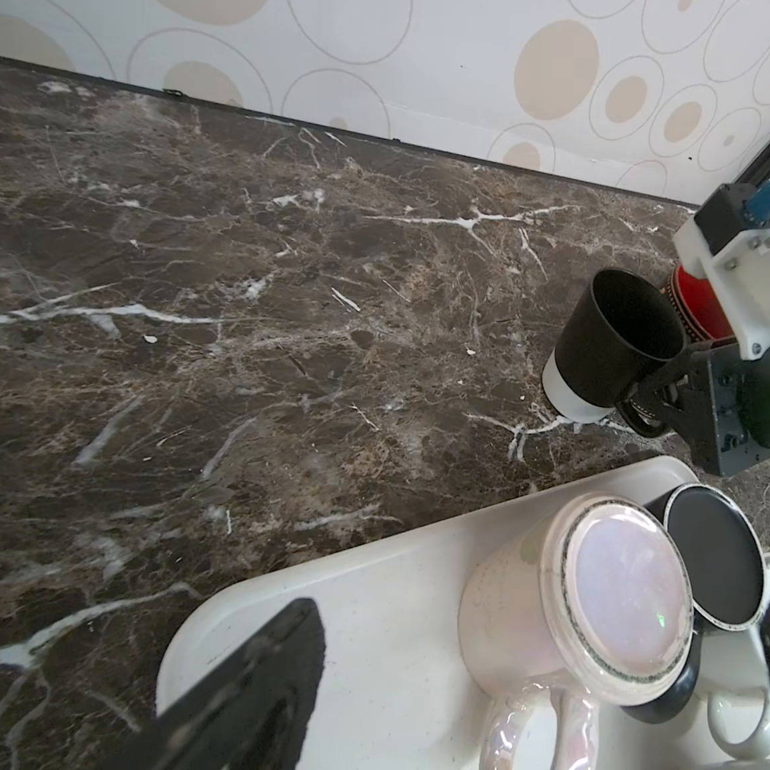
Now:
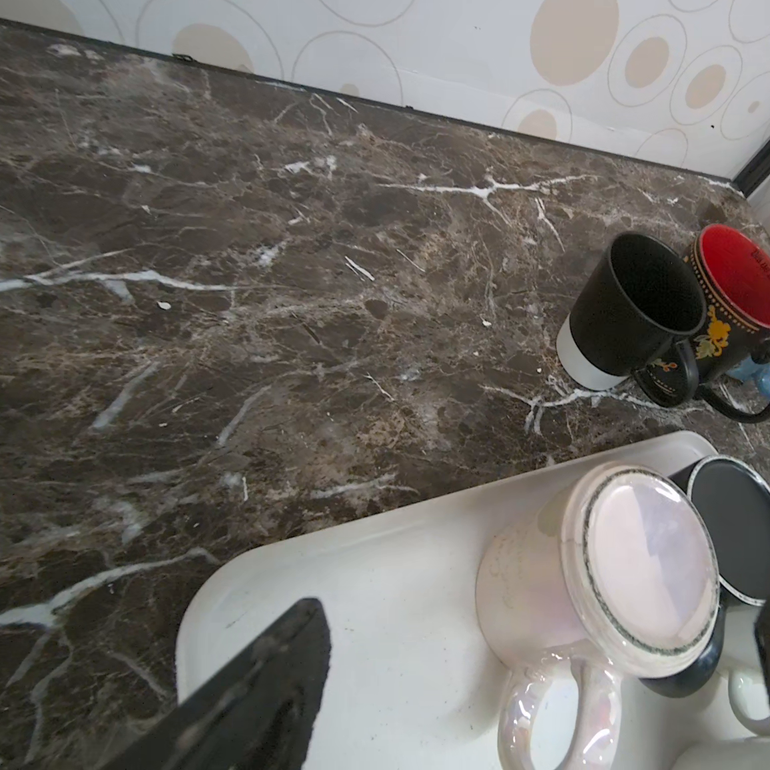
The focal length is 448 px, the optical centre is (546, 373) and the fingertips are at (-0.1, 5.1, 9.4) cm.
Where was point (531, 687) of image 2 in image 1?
[512, 717]
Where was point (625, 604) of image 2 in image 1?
[601, 633]
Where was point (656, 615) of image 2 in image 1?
[632, 644]
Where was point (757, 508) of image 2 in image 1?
[731, 534]
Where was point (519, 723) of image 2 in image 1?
[500, 753]
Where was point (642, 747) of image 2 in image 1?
out of view
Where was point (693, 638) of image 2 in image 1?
[668, 665]
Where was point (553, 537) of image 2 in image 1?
[533, 566]
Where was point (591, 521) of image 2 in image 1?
[569, 552]
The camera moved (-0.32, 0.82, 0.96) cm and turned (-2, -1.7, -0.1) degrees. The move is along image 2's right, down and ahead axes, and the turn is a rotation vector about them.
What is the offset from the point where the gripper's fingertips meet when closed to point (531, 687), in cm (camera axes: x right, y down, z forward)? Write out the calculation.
Same point in image 1: (512, 717)
Lens distortion: small
Corrected for the turn = (512, 717) rotated by (2, 1.7, 0.1) degrees = (525, 692)
Disparity in x = 525 - 531 = -6 px, too small to triangulate
Depth by eye: about 21.3 cm
Right of the camera: about -0.7 cm
Down from the camera: about 14.0 cm
Offset = (right, down, depth) - fingertips = (-0.7, 14.0, 21.3) - (-0.1, 5.1, 9.4) = (-0.6, 8.9, 11.9) cm
Between the fingers? no
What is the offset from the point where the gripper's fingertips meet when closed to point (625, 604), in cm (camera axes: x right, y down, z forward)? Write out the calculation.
Same point in image 1: (601, 633)
Lens distortion: small
Corrected for the turn = (601, 633) rotated by (2, 1.7, 0.1) degrees = (613, 614)
Disparity in x = 613 - 625 = -12 px
Pixels from centre = 613 - 546 = 67 px
Depth = (focal length * move right - pixels from centre * move ahead) / disparity = (448 * (-0.32) - 67 * 0.96) / (-12) = (-143.36 - 64.32) / (-12) = -207.68 / (-12) = 17.3 cm
Right of the camera: about 3.0 cm
Down from the camera: about 8.3 cm
Offset = (right, down, depth) - fingertips = (3.0, 8.3, 17.3) - (-0.1, 5.1, 9.4) = (3.1, 3.2, 7.9) cm
Between the fingers? no
